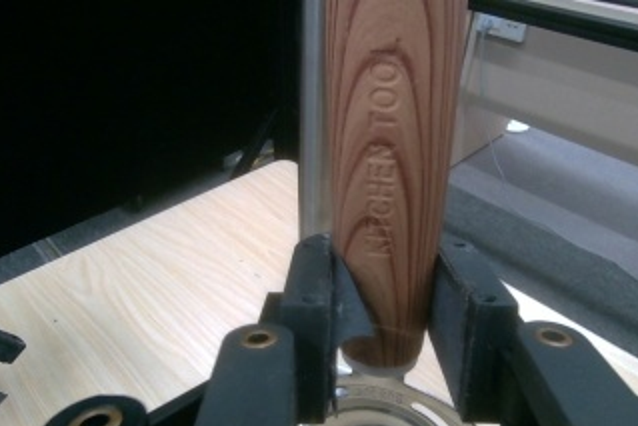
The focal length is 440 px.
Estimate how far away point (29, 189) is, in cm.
106.4
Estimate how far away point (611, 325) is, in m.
1.16
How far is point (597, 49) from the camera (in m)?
1.15
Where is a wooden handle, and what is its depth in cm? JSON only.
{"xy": [395, 41], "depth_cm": 7.3}
